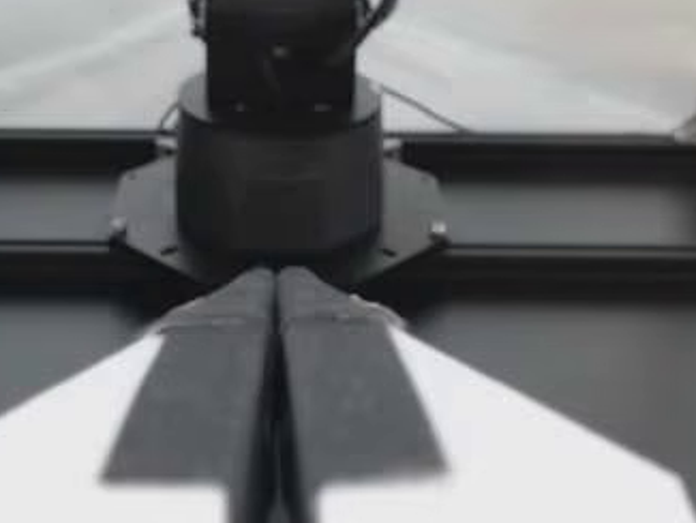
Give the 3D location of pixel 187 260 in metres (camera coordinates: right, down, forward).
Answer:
(-0.088, -0.001, 0.747)

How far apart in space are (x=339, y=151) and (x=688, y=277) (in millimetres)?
235

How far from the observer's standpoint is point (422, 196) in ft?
2.741

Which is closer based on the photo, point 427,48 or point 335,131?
point 335,131

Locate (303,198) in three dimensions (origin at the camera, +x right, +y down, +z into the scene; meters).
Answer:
(-0.024, -0.033, 0.723)

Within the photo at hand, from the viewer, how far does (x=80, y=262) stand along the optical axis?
79.1 centimetres

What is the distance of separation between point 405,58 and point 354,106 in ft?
0.905

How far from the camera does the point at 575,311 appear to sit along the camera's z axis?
0.781m

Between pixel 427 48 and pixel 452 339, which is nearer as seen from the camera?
pixel 452 339

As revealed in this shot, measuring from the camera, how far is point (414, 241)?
78.3cm

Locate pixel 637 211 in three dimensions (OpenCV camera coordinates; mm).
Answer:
(187, -33, 894)

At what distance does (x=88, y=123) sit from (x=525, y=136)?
0.315 meters

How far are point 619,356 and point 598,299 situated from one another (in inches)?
2.39

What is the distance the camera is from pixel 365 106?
0.739 meters

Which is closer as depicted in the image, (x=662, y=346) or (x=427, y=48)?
(x=662, y=346)

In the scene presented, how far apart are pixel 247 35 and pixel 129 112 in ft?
1.099

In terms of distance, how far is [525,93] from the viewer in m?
1.012

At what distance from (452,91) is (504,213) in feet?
0.518

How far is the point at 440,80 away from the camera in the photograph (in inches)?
39.69

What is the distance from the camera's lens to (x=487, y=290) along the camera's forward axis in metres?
0.801

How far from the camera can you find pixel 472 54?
1.000 metres
